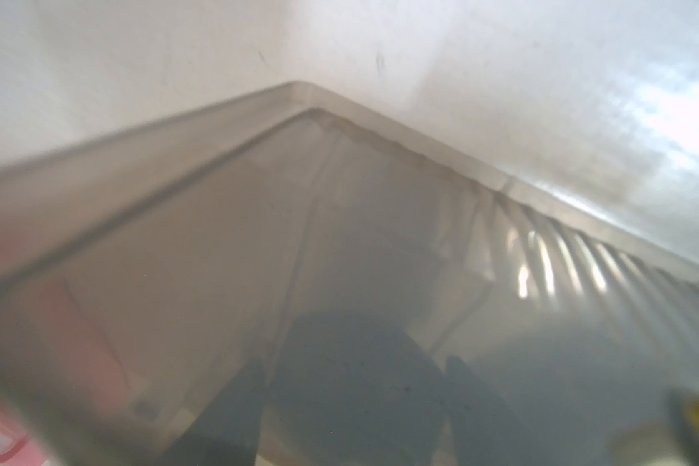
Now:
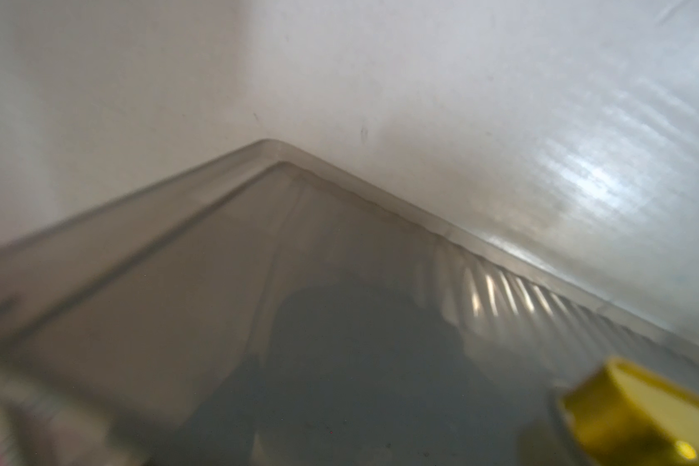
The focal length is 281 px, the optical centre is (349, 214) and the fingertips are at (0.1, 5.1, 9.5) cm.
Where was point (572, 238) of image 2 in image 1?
[668, 194]
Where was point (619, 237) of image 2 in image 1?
out of view
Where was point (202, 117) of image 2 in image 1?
[209, 63]
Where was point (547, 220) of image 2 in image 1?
[633, 174]
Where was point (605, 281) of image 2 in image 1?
out of view
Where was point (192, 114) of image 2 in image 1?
[199, 61]
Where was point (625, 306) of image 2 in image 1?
out of view
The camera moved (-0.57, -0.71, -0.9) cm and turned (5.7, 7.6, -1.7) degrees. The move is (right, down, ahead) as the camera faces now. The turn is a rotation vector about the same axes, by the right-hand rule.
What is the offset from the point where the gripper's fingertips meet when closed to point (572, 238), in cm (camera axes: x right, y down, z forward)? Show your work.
In image 1: (668, 194)
Lens distortion: small, but non-square pixels can throw off triangulation
Estimated depth ~ 8.0 cm
Right of the camera = (x - centre x) * depth / focal length = (572 - 349) * 8.0 / 281 = 6.3 cm
Down from the camera = (y - centre y) * depth / focal length = (238 - 214) * 8.0 / 281 = 0.7 cm
From the fingertips = (right, down, depth) - fingertips = (6.3, 0.7, 8.0) - (0.1, 5.1, 9.5) = (6.2, -4.4, -1.5) cm
If I closed now, would that point be between the fingertips? no
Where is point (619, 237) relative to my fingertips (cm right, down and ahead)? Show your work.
In image 1: out of view, so can't triangulate
Estimated depth ~ 7.7 cm
Right of the camera = (x - centre x) * depth / focal length = (619 - 349) * 7.7 / 281 = 7.4 cm
Down from the camera = (y - centre y) * depth / focal length = (237 - 214) * 7.7 / 281 = 0.6 cm
From the fingertips = (right, down, depth) - fingertips = (7.4, 0.6, 7.7) - (0.1, 5.1, 9.5) = (7.3, -4.5, -1.8) cm
If I closed now, would that point be between the fingertips? no
